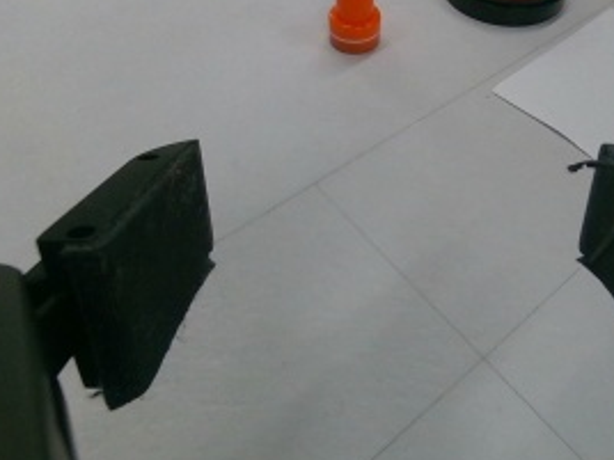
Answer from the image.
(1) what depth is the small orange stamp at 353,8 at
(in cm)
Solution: 22.8cm
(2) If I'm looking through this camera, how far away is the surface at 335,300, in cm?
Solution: 17.0cm
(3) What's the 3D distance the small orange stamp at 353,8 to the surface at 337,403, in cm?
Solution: 17.5cm
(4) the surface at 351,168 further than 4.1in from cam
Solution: Yep
